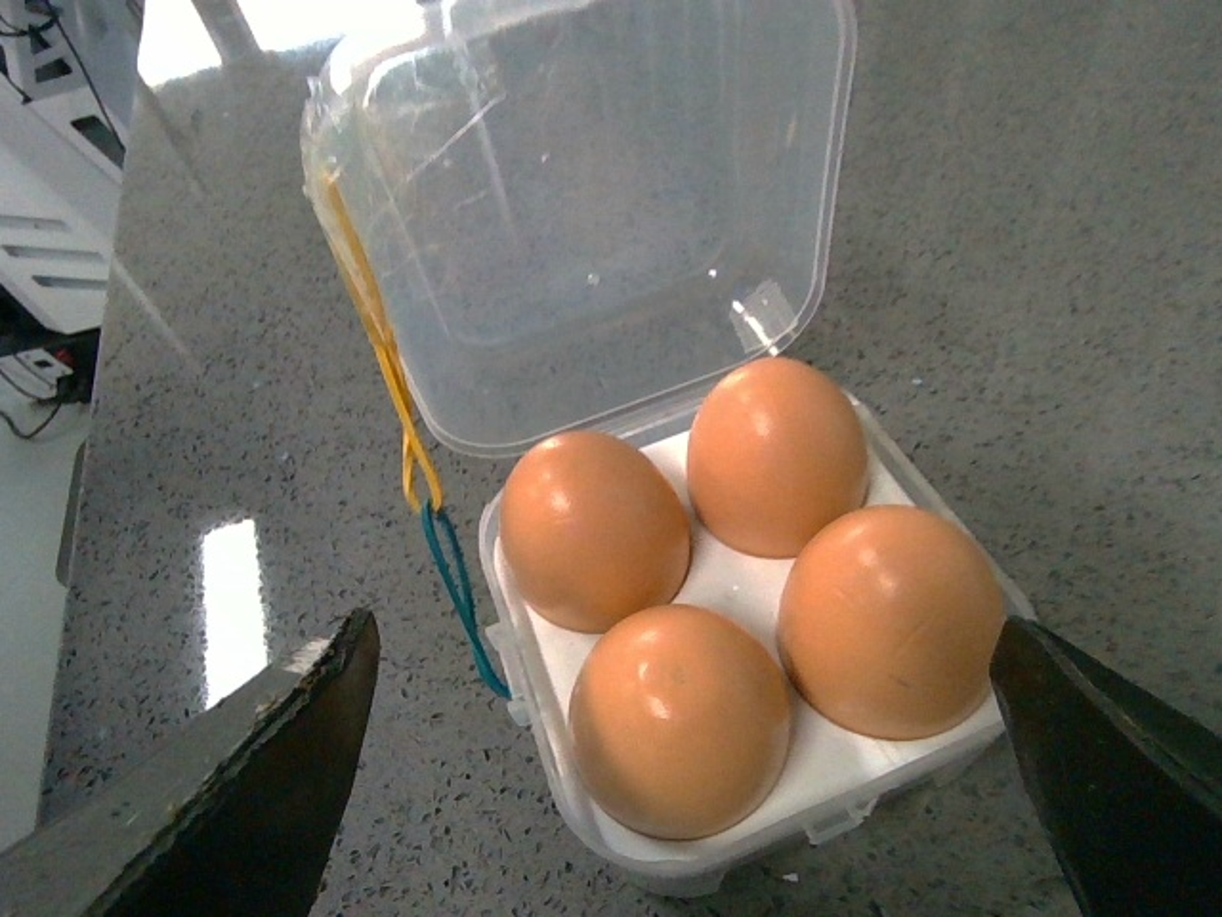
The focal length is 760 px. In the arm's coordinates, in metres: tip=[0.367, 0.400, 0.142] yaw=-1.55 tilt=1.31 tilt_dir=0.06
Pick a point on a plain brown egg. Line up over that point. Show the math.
Plain brown egg: pixel (678, 717)
Where the gripper would land: (691, 766)
Gap right in the picture ~ -0.002 m
Gap up in the picture ~ 0.007 m
Picture right, in the arm's axes = (cos(yaw), sin(yaw)) = (cos(-1.55), sin(-1.55)) = (0.021, -1.000)
Picture up, in the arm's axes = (-sin(yaw), cos(yaw)) = (1.000, 0.021)
Move = gap right * picture right + gap up * picture up = -0.002 * (0.021, -1.000) + 0.007 * (1.000, 0.021) = (0.007, 0.002) m
Target = tip + move = (0.367, 0.400) + (0.007, 0.002) = (0.374, 0.402) m
Distance to move = sqrt(0.007**2 + 0.002**2) = 0.007 m
Lined up before the move (within 0.02 m)? 0.007 < 0.02, so yes
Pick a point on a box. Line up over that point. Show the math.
Box: pixel (898, 774)
Where the gripper would land: (691, 766)
Gap right in the picture ~ 0.038 m
Gap up in the picture ~ 0.005 m
Picture right, in the arm's axes = (cos(yaw), sin(yaw)) = (cos(-1.55), sin(-1.55)) = (0.021, -1.000)
Picture up, in the arm's axes = (-sin(yaw), cos(yaw)) = (1.000, 0.021)
Move = gap right * picture right + gap up * picture up = 0.038 * (0.021, -1.000) + 0.005 * (1.000, 0.021) = (0.006, -0.038) m
Target = tip + move = (0.367, 0.400) + (0.006, -0.038) = (0.373, 0.362) m
Distance to move = sqrt(0.006**2 + (-0.038)**2) = 0.038 m
Lined up before the move (within 0.02 m)? 0.038 >= 0.02, so no
